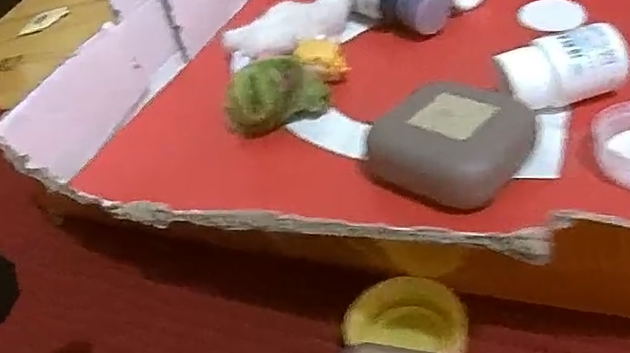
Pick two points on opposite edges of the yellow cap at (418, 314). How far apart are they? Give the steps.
Real size ≈ 3.1 cm
Edge pixels: (347, 308), (467, 319)
Size in pixels = √((467 − 347)² + (319 − 308)²) = 121 px
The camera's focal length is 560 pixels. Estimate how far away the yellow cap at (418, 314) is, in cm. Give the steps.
Depth = focal length × real size ÷ size in pixels = 560 × 3.1 ÷ 121 = 14.3 cm
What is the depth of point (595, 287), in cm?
11.7
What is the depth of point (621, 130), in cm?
16.8
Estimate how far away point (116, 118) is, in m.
0.24
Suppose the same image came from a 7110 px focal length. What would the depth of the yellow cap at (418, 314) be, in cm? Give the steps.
Depth = focal length × real size ÷ size in pixels = 7110 × 3.1 ÷ 121 = 182.2 cm
